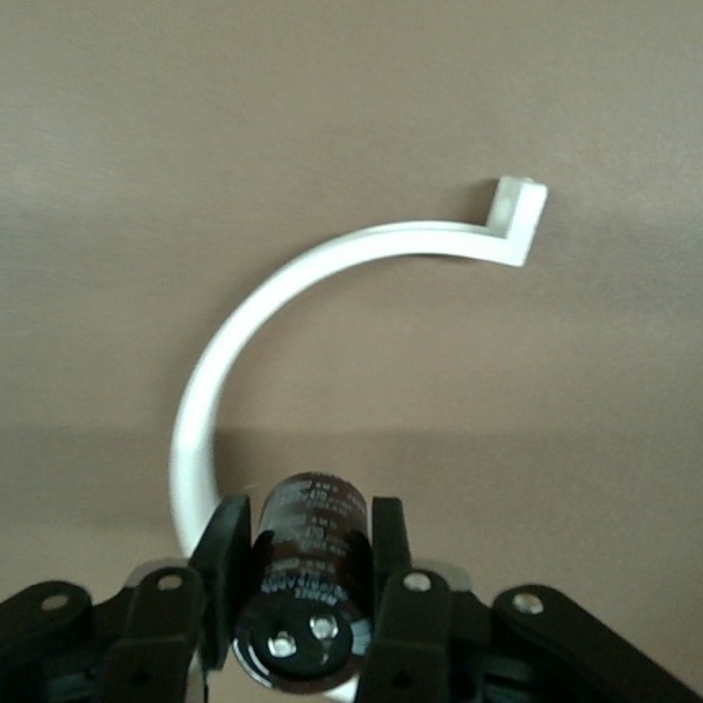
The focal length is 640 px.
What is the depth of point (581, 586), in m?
0.23
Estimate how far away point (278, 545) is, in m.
0.14
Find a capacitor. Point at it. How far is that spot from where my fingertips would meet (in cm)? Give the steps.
Where the fingertips would meet: at (308, 557), depth ~ 16.4 cm
Capacitor: at (304, 620), depth ~ 12.4 cm
Forward = object depth - fingertip depth = 12.4 - 16.4 = -4.0 cm
Right of the fingertips ~ 0.2 cm
Down from the fingertips ~ -0.3 cm
Total distance = sqrt(forward**2 + right**2 + down**2) = sqrt((-4.0)**2 + 0.2**2 + (-0.3)**2) = 4.0 cm
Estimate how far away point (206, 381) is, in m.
0.19
